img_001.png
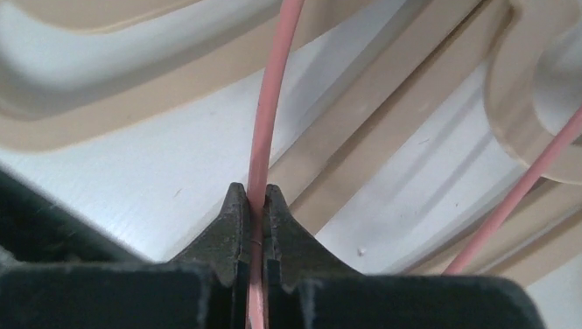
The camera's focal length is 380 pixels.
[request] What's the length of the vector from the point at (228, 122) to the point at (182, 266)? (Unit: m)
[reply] 0.146
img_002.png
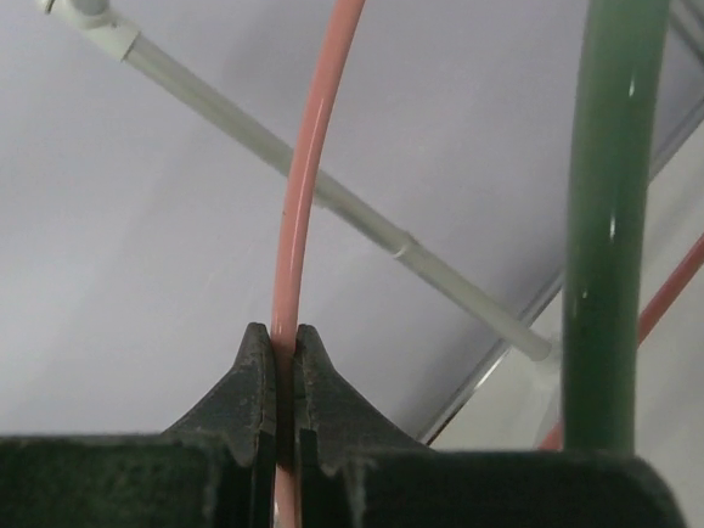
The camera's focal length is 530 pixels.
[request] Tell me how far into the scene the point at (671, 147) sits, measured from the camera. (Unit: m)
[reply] 0.655
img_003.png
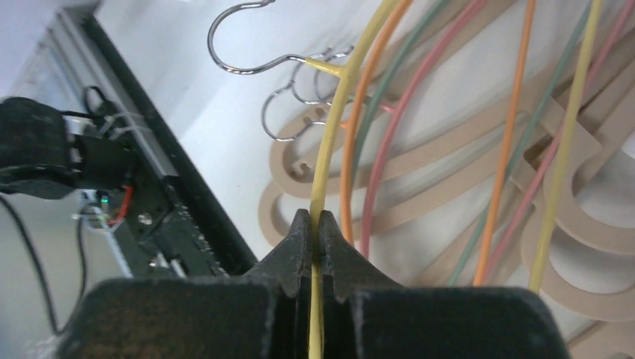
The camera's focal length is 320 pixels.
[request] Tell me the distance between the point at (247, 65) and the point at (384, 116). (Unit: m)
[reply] 0.168
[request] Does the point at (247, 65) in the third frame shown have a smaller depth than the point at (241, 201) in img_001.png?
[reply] No
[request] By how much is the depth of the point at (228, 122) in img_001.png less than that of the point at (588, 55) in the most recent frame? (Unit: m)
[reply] 0.044
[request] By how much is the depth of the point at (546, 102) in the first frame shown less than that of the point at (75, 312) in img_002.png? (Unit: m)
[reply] 0.372
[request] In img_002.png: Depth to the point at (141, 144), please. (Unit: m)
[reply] 0.518
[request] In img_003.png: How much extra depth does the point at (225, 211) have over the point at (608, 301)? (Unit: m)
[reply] 0.141
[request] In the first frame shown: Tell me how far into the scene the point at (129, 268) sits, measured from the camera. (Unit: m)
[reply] 0.034
